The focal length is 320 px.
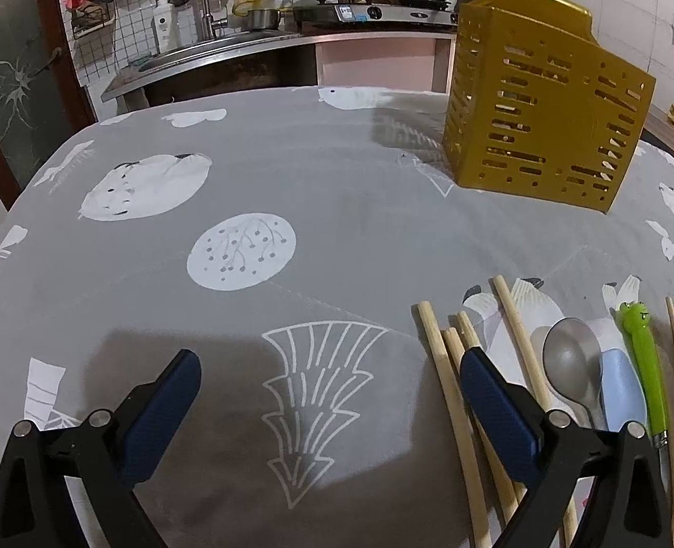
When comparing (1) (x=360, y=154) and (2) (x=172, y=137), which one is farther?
(2) (x=172, y=137)

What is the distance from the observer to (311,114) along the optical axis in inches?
11.15

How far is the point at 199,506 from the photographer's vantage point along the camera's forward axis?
0.09 meters

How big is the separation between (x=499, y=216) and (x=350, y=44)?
36.68 inches

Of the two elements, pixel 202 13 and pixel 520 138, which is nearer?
pixel 520 138

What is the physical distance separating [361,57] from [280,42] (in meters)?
0.31

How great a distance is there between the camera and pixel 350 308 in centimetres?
14.7

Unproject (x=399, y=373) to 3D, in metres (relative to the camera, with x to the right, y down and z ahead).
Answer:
(0.026, 0.041, 0.126)

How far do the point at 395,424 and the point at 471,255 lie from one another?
0.10 meters

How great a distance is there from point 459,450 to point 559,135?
205 millimetres

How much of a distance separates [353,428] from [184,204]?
0.575 ft

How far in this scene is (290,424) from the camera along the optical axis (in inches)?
4.43

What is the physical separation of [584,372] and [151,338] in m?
0.21

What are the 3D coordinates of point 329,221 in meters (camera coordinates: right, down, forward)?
(-0.004, -0.031, 0.185)

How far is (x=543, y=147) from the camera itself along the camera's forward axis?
0.579 ft

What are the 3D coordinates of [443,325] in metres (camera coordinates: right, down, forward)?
(0.049, 0.024, 0.140)

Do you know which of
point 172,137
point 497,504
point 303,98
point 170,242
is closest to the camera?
point 497,504

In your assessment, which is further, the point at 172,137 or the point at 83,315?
the point at 172,137

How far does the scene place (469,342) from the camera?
0.430ft

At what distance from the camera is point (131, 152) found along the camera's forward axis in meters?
0.25

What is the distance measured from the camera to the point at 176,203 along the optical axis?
0.654ft

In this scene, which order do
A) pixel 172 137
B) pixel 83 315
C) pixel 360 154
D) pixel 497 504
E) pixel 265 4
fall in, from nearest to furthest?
pixel 497 504
pixel 83 315
pixel 360 154
pixel 172 137
pixel 265 4

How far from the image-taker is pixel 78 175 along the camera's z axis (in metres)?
0.23
